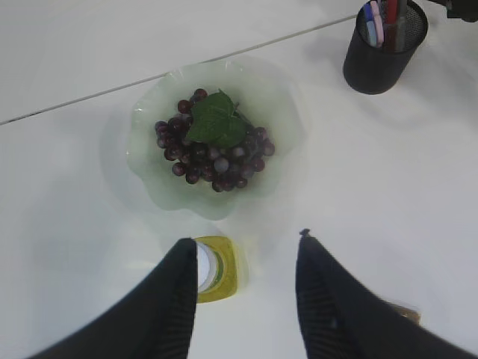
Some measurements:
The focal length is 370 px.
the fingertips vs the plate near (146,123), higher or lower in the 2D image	lower
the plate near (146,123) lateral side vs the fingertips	left
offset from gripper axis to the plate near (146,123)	5 in to the left and 2 in down
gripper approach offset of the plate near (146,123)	16 in
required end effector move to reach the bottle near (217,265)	1 in to the left, 4 in down and 6 in forward
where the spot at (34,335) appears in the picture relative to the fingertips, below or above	below
